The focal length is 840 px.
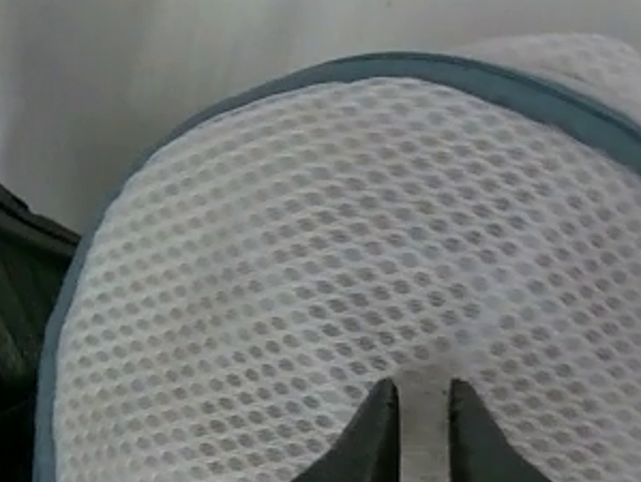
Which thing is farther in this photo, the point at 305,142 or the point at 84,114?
the point at 84,114

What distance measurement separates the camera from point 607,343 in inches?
5.57

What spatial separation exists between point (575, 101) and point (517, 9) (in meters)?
0.08

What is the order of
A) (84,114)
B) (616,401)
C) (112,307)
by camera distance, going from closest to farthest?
(616,401), (112,307), (84,114)

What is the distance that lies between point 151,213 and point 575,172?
0.256 feet

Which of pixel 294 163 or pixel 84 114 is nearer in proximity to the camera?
pixel 294 163

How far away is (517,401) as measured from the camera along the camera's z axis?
5.57 inches

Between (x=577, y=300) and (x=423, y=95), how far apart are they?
0.152 ft

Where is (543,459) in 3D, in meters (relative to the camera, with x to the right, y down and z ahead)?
(0.039, 0.038, 0.141)

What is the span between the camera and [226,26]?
0.25 metres

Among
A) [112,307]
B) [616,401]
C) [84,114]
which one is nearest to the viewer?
[616,401]

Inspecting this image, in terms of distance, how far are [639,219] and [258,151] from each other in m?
0.07

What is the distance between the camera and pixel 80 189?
0.27 meters

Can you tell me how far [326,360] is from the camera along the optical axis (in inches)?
5.78

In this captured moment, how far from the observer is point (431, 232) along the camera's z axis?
0.479 feet

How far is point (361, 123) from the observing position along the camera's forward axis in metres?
0.15

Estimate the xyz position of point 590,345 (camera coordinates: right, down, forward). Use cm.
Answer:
(4.7, 1.8, 14.1)

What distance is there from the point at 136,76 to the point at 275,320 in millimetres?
134

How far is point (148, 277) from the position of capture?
159 millimetres

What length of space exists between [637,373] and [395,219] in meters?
0.05

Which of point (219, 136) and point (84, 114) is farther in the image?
point (84, 114)

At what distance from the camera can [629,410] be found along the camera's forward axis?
0.14 m

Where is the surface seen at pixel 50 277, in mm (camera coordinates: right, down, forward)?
(-59, 8, 195)
